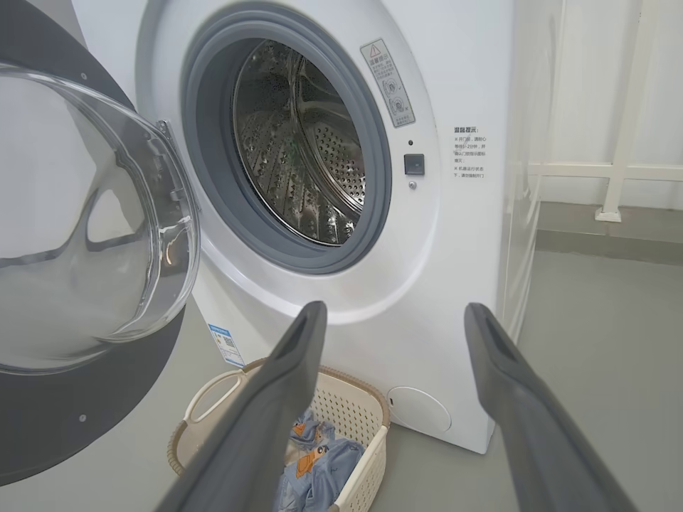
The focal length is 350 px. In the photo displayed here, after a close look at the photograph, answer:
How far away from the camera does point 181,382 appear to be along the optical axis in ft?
2.58

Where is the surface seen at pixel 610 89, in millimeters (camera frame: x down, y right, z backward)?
(-422, 675, -789)

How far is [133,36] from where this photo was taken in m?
0.46

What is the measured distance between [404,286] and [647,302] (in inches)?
26.84

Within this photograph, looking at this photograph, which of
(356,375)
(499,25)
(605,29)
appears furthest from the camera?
(605,29)

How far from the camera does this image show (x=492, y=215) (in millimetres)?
312

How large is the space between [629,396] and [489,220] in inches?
19.29

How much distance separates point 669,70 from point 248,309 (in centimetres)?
108.6

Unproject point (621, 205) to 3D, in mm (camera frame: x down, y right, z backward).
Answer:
(-150, 833, -938)

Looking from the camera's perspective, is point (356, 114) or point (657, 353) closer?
point (356, 114)

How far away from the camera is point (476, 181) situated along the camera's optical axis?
306mm

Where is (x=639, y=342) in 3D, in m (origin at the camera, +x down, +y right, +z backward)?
(0.173, 0.590, -0.616)

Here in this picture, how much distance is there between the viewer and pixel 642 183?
883 millimetres

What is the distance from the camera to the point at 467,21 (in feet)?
0.83

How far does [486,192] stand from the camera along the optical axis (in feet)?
1.00

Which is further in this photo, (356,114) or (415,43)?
(356,114)

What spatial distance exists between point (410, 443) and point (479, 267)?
0.35m

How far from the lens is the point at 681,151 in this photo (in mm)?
771

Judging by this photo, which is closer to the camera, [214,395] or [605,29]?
[214,395]

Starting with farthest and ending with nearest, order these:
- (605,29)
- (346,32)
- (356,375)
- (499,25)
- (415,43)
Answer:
(605,29)
(356,375)
(346,32)
(415,43)
(499,25)

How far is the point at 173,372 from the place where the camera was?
32.32 inches

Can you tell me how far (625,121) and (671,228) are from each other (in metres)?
0.32

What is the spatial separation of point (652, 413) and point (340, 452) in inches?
19.76
